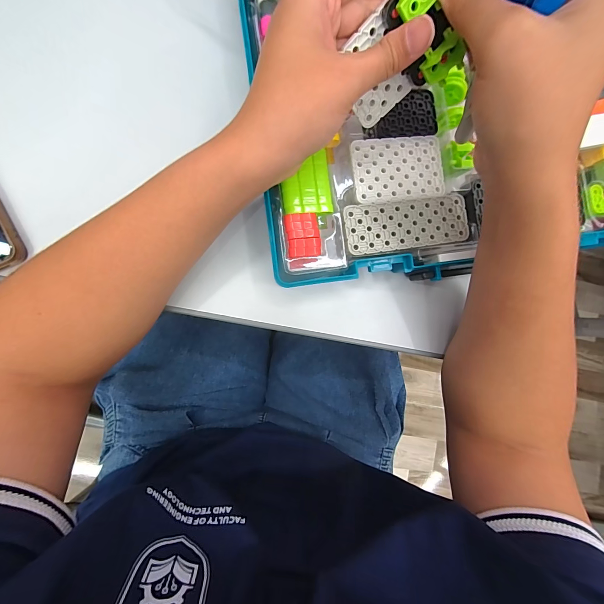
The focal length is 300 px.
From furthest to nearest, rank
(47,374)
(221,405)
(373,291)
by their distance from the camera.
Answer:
(221,405) > (373,291) > (47,374)

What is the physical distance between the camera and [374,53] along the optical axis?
0.162 meters

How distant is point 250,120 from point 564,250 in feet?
0.627

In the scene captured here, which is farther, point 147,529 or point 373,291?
point 373,291

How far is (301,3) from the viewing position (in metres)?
0.146

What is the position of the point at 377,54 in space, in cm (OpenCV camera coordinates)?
(4.1, -13.5, 16.3)

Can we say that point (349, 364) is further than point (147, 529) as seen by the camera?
Yes

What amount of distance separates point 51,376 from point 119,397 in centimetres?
19.1

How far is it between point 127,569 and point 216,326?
24.5cm

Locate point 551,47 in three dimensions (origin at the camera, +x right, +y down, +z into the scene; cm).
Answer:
(10.6, -10.8, 12.7)

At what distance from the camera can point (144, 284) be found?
0.622 feet

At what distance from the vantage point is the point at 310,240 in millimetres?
225

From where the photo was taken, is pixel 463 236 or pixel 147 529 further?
pixel 463 236

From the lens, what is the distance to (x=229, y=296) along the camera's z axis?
10.02 inches

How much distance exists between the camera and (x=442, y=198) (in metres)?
0.237

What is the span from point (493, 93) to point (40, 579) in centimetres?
28.9

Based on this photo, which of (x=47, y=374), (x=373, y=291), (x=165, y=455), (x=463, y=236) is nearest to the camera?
(x=47, y=374)

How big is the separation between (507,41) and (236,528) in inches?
12.32

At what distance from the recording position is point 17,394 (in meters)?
0.179

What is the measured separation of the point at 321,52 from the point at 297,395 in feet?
1.152

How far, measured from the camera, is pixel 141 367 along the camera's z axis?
1.213 feet

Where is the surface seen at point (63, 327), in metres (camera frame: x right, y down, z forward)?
(-0.145, 0.015, 0.181)

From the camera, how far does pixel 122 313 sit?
19.2 cm
